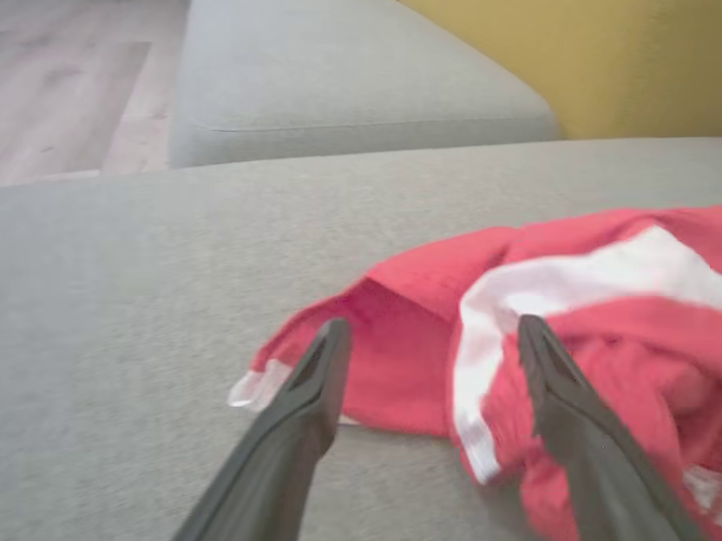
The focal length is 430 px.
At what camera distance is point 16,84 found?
1.623 metres

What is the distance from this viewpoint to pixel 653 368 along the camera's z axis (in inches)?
4.49

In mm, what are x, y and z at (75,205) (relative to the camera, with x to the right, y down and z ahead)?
(-201, -46, 335)

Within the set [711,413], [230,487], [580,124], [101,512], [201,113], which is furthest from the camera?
[580,124]

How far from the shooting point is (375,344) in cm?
18.7

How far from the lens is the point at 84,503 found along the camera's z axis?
0.546 ft

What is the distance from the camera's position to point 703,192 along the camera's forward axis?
13.19 inches

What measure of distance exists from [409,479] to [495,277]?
0.089 metres

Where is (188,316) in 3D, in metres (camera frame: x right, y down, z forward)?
(-0.088, 0.025, 0.236)

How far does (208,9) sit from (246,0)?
0.087 metres

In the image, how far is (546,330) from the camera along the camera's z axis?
3.59 inches

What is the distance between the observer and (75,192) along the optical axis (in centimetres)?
35.4

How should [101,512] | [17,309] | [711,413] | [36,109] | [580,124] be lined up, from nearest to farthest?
[711,413] → [101,512] → [17,309] → [580,124] → [36,109]

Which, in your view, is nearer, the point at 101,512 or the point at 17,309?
the point at 101,512

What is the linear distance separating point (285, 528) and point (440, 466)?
12.0 cm

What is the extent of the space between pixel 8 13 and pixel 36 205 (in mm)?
2982

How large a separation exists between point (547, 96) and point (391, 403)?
2.354ft

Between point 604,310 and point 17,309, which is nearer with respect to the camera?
point 604,310

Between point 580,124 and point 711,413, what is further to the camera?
point 580,124

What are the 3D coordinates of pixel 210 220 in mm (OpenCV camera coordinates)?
(-100, -33, 308)

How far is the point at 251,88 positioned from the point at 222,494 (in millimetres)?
595

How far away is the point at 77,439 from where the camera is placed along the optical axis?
7.34 inches

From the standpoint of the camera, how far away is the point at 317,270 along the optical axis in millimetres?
260
